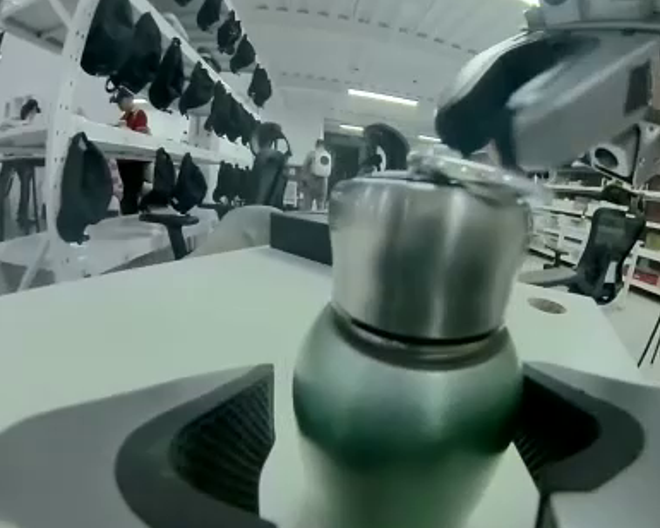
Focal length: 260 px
**The point at <419, 350> is how far from the camera?**
Measured from the camera, the point at <419, 350> is 7.0 centimetres away.

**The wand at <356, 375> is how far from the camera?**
No wand in view, so I can't say.

**What's the camera's distance to the cup at <414, 252>?**
From where the picture was taken, the cup at <414, 252> is about 6.3 centimetres away.

